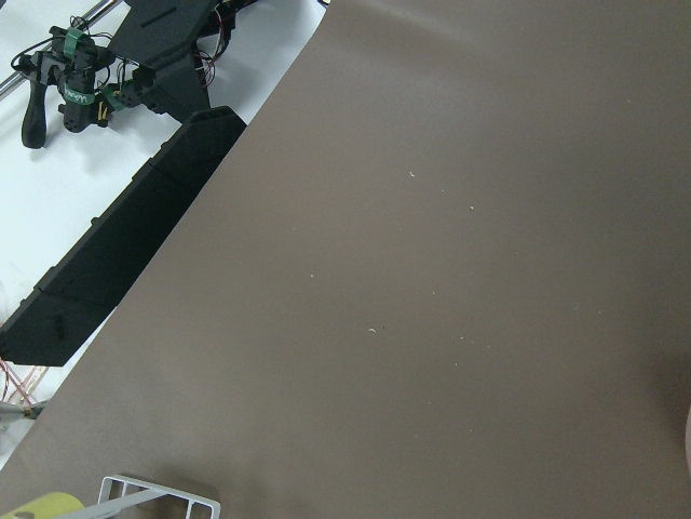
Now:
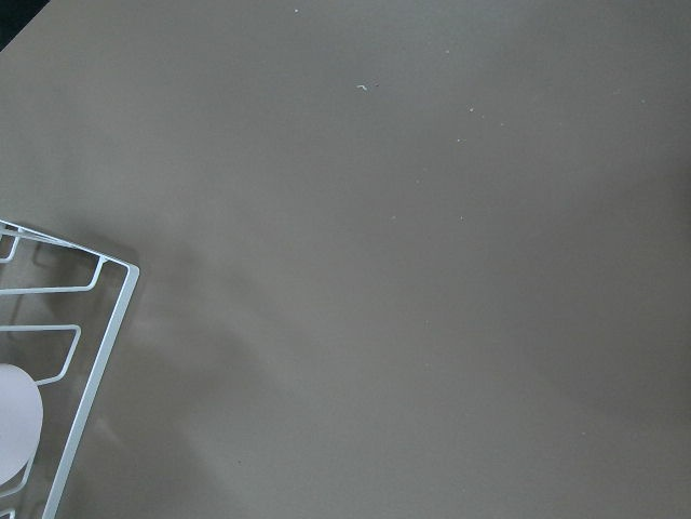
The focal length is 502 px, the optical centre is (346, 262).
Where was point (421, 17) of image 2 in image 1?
[408, 267]
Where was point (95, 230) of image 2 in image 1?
[182, 474]
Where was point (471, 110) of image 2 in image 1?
[461, 338]
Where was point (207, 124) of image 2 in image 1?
[257, 375]
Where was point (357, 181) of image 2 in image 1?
[381, 408]
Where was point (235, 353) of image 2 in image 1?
out of view
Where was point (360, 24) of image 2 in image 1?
[362, 279]
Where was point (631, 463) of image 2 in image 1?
out of view
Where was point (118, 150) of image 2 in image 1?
[192, 405]
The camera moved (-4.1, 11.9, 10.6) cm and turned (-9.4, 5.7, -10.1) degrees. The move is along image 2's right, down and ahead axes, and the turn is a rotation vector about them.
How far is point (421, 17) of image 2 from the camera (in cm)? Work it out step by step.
In image 1: (408, 267)
Lens distortion: small
With the camera's turn undone = (408, 267) rotated by (9.4, -5.7, 10.1) degrees = (364, 191)
Parallax in y = 191 − 17 = 174 px
Pixels from centre = 191 − 262 = -71 px
Depth = (focal length × move down − pixels from centre × move ahead) / parallax = (502 × 11.9 − (-71) × 10.6) / 174 = (5973.8 − (-752.6)) / 174 = 6726.4 / 174 = 38.7 cm
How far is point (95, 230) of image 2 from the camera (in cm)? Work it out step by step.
In image 1: (182, 474)
Lens distortion: small
With the camera's turn undone = (182, 474) rotated by (9.4, -5.7, 10.1) degrees = (107, 354)
Parallax in y = 354 − 230 = 124 px
Pixels from centre = 354 − 262 = 92 px
Depth = (focal length × move down − pixels from centre × move ahead) / parallax = (502 × 11.9 − 92 × 10.6) / 124 = (5973.8 − 975.2) / 124 = 4998.6 / 124 = 40.3 cm
